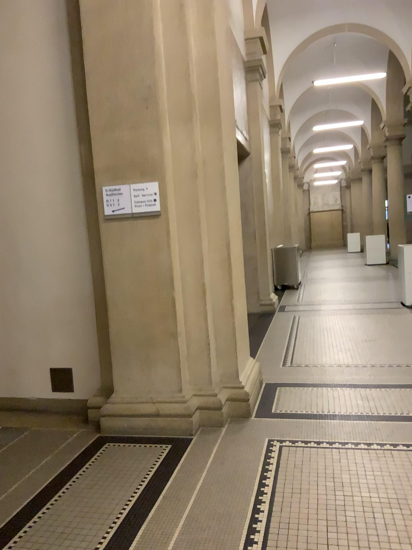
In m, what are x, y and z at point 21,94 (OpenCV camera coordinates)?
(-1.50, -1.45, 3.73)

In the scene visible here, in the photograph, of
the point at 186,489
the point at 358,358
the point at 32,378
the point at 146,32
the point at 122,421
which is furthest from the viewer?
the point at 358,358

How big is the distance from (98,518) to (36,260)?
2203mm

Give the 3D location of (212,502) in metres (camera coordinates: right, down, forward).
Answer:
(0.03, 1.20, 2.42)

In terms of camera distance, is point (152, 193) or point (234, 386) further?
point (234, 386)

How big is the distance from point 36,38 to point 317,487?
3770mm

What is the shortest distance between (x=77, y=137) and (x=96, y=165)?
51 centimetres

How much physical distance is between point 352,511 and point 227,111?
274cm

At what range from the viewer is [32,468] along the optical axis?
9.58 ft

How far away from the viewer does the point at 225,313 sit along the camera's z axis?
12.0 ft

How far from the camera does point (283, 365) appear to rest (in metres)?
4.72

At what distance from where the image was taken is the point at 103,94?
328cm

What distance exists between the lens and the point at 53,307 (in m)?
3.86

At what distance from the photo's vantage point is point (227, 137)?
3484 millimetres

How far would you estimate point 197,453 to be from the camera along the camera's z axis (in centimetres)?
297

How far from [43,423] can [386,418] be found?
267cm

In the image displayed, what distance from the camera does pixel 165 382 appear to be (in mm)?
3426

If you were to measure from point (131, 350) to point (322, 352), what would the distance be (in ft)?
7.90

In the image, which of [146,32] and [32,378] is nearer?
[146,32]

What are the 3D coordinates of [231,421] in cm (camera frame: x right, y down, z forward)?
(19, 110, 343)

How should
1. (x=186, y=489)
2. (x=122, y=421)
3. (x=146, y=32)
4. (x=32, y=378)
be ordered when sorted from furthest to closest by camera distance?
1. (x=32, y=378)
2. (x=122, y=421)
3. (x=146, y=32)
4. (x=186, y=489)

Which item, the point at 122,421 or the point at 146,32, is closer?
the point at 146,32

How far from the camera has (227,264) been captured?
3.60 metres
